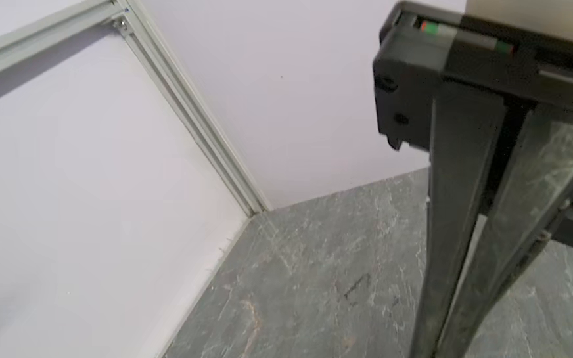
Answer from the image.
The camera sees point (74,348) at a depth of 61 cm.
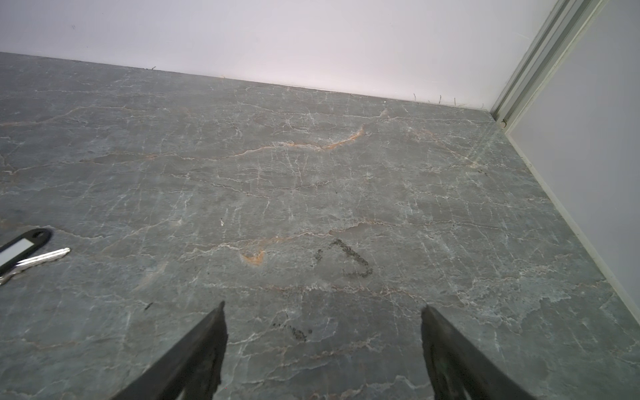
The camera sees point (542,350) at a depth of 16 cm.
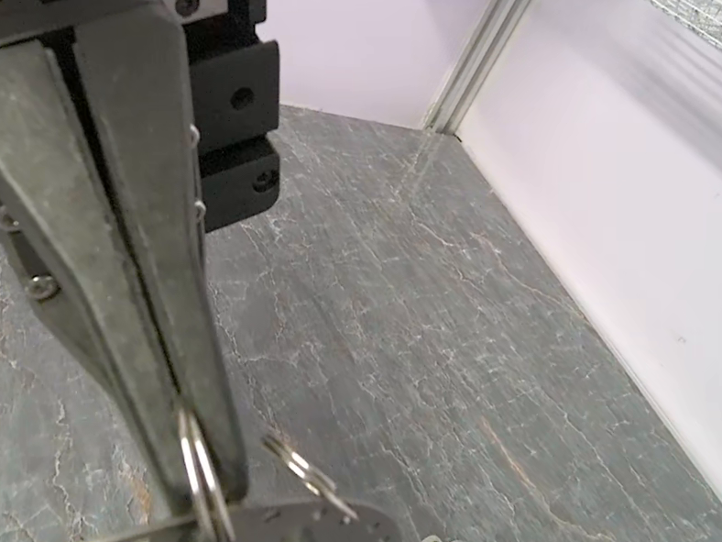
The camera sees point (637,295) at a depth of 66 cm.
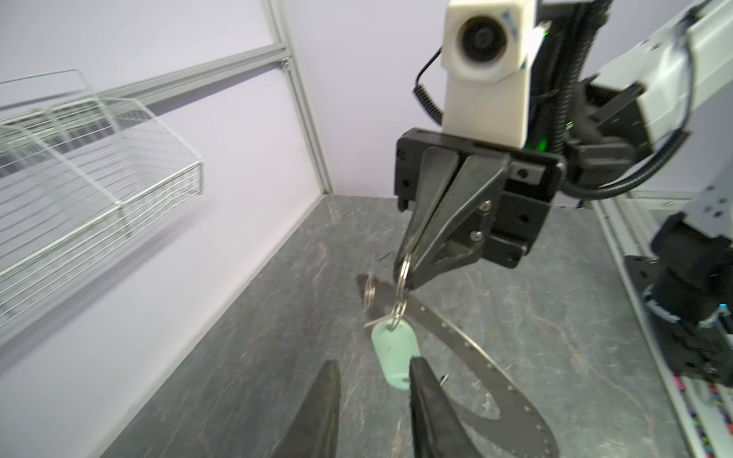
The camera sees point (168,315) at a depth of 50 cm.
